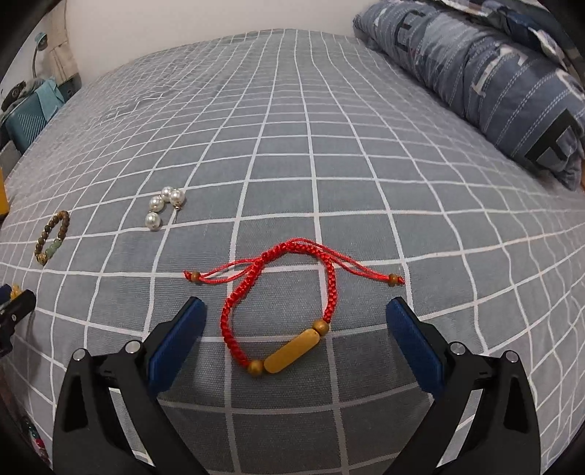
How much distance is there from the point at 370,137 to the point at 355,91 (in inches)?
7.90

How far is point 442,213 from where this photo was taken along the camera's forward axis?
14.5 cm

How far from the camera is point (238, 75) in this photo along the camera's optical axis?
39.4 centimetres

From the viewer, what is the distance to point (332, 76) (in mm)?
388

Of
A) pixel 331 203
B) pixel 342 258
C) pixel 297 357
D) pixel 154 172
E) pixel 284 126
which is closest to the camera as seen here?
pixel 297 357

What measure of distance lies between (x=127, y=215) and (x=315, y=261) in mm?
149

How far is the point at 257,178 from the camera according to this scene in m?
0.163

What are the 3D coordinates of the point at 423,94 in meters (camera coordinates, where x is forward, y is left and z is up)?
(0.393, -0.294, 0.340)

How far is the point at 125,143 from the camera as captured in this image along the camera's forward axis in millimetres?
222

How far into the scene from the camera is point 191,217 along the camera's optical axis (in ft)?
0.456

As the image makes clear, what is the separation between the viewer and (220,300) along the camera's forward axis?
10.8cm

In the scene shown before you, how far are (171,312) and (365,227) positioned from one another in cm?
12.4

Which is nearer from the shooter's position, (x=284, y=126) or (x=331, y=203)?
(x=331, y=203)

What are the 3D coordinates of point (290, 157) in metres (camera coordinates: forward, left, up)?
(0.182, 0.007, 0.068)

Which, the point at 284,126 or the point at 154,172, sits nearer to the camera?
the point at 154,172

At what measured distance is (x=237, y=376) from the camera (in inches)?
3.42

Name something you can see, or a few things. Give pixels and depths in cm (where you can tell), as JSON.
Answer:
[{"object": "multicoloured bracelet", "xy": [33, 435]}, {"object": "brown bracelet", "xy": [53, 238]}, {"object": "folded blue duvet", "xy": [486, 77]}, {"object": "red braided cord bracelet", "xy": [282, 307]}, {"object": "pearl earrings", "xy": [156, 203], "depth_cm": 13.7}]

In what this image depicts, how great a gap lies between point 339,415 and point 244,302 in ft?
0.240
